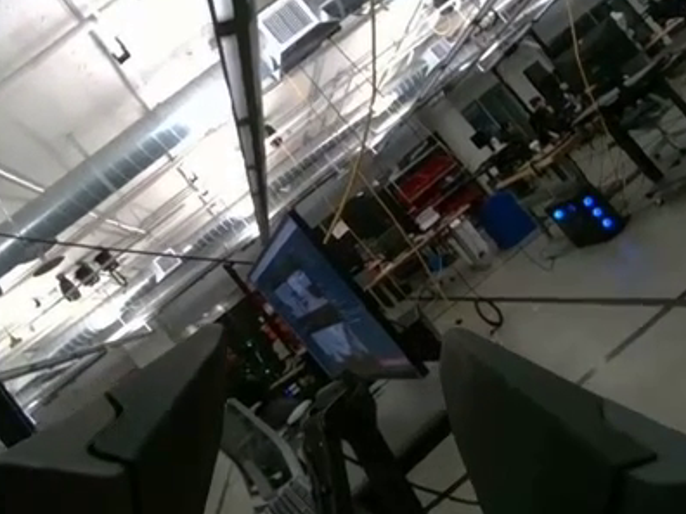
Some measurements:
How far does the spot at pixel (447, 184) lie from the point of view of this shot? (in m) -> 5.83 metres
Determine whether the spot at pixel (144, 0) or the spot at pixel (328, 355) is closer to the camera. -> the spot at pixel (328, 355)
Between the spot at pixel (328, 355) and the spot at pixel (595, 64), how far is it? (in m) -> 4.53 metres
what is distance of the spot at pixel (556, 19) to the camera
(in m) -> 5.76 metres
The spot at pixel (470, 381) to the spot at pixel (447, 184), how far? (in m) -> 5.87 metres
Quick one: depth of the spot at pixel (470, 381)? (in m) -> 0.10 metres
